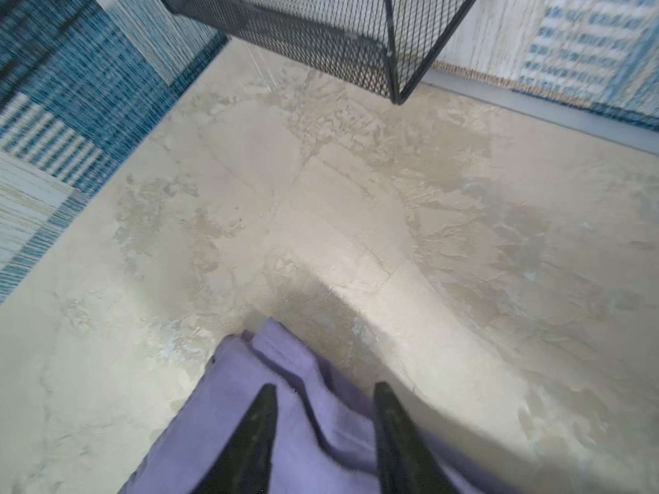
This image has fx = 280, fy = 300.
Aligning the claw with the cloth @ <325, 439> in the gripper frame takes 0.0 cm left and 11.0 cm down.
